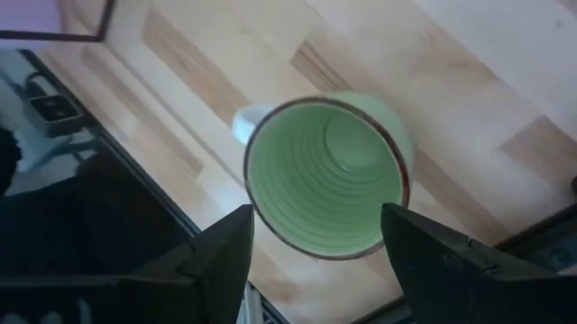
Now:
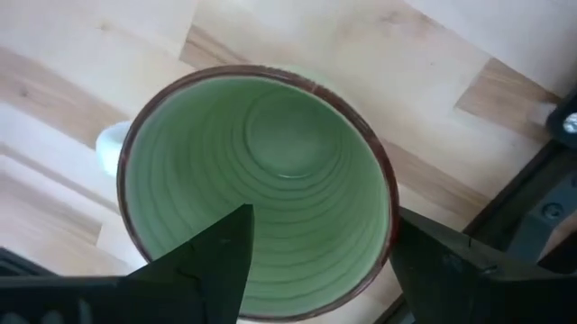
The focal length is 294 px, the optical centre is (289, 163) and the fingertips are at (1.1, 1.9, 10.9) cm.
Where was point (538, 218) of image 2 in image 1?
[547, 258]
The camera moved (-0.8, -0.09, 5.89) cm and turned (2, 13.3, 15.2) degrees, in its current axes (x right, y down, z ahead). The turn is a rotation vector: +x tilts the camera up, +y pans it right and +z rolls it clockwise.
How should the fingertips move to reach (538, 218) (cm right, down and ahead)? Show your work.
Match in image 1: (547, 258)
Lens distortion: small
With the camera's turn undone = (547, 258) rotated by (-2, -13.3, -15.2) degrees = (461, 201)
Shift in x = 461 − 538 = -77 px
Pixels from centre = 461 − 289 = 172 px
Depth = (focal length × move right − pixels from centre × move ahead) / shift = (294 × (-0.8) − 172 × 5.89) / (-77) = (-235.2 − 1013.08) / (-77) = -1248.28 / (-77) = 16.2 cm
Right of the camera ≈ 14.0 cm
Down from the camera ≈ 3.1 cm
Offset = (right, down, depth) − fingertips = (14.0, 3.1, 16.2) − (1.1, 1.9, 10.9) = (12.9, 1.2, 5.3) cm
Would the fingertips close on that exact spot? no
